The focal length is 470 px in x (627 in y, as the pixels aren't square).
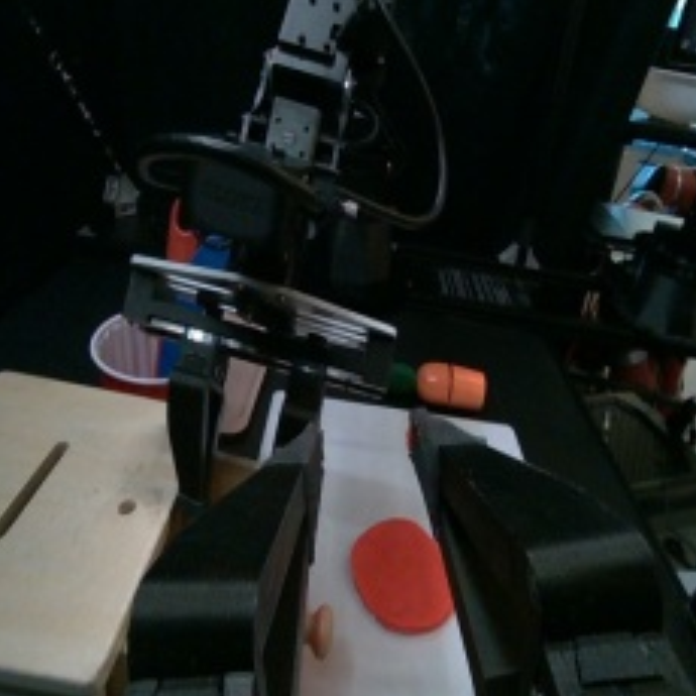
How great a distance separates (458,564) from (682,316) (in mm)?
771

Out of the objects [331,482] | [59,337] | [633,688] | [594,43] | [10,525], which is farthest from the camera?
[594,43]

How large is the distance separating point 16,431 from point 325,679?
8.54 inches

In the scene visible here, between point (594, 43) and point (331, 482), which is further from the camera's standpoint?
point (594, 43)

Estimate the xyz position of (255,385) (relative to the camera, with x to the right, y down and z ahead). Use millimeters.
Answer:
(-99, 31, 514)

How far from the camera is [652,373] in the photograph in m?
1.41

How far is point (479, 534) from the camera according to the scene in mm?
94

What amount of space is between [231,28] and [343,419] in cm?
56.5

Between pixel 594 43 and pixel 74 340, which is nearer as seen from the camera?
pixel 74 340

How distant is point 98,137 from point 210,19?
234mm

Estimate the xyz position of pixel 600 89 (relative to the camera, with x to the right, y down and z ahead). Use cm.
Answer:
(41.7, -32.0, 77.2)

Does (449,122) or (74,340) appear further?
(449,122)

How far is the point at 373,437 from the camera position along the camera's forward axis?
0.48 meters

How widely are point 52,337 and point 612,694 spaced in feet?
2.05

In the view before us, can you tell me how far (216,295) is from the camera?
0.24 m

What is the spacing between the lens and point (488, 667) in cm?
9.9

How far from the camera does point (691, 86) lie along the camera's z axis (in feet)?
3.01

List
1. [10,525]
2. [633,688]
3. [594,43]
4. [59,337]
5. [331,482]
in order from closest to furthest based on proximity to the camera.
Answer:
[633,688] < [10,525] < [331,482] < [59,337] < [594,43]

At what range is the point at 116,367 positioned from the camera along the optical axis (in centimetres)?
36.6

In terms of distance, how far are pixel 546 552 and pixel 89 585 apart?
209mm

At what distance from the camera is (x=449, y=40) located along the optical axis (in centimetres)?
80.9

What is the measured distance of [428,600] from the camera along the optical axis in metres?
0.34

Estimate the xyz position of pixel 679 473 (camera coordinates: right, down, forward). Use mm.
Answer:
(600, 170, 826)
